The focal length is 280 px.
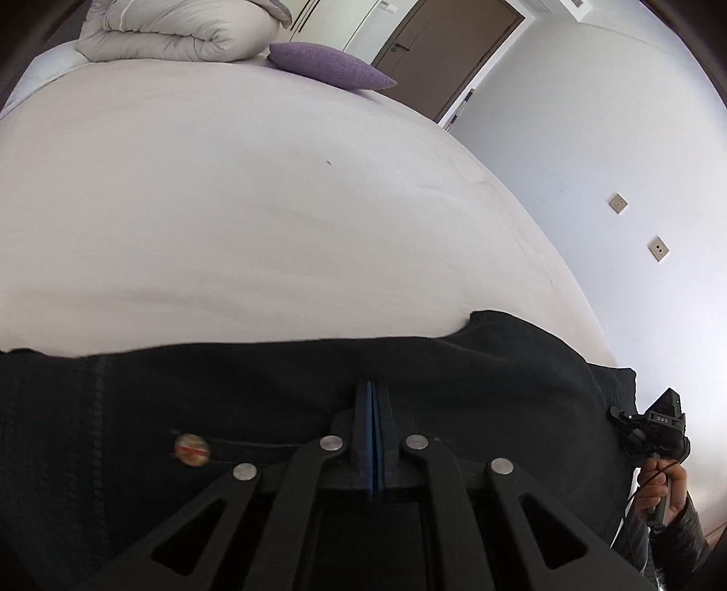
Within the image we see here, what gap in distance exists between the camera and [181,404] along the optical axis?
0.081 meters

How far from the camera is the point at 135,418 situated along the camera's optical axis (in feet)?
0.223

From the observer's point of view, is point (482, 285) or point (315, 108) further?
point (315, 108)

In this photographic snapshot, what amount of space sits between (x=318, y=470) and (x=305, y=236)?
0.157m

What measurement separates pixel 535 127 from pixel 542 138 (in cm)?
13.6

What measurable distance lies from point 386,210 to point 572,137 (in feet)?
6.077

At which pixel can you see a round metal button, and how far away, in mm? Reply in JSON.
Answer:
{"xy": [192, 449], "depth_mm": 74}

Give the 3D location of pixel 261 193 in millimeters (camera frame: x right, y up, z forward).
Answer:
(-78, 92, 190)

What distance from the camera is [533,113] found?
1371 mm

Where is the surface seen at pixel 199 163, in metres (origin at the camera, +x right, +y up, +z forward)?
(-0.136, 0.125, 0.178)

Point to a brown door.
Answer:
[454,46]

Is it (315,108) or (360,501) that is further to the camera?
(315,108)

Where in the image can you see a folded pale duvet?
(181, 32)

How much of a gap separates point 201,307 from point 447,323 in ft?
0.536

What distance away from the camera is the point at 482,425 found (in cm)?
13.2

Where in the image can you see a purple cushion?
[327,65]

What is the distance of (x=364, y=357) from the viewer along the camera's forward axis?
12.5 cm

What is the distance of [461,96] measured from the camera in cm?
196.8

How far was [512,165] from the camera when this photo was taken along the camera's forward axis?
1570 mm

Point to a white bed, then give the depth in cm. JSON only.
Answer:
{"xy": [272, 204], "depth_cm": 18.9}

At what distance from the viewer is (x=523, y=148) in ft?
4.831
